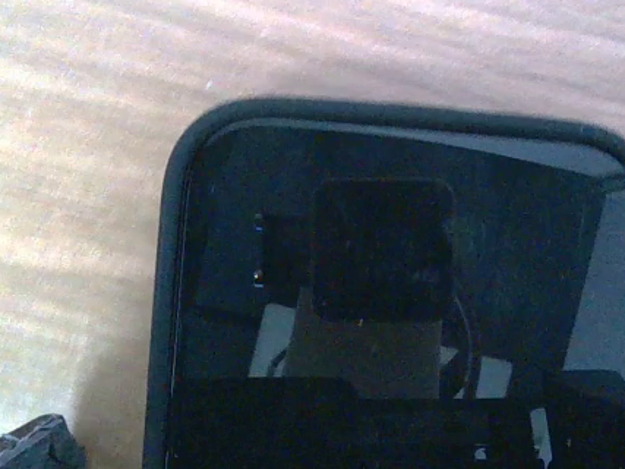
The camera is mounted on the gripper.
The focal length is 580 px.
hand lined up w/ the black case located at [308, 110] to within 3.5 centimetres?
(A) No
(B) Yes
(A) No
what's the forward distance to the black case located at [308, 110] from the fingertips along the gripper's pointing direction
1.7 centimetres.
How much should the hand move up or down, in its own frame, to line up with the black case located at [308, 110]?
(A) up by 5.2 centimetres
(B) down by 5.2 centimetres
(A) up by 5.2 centimetres
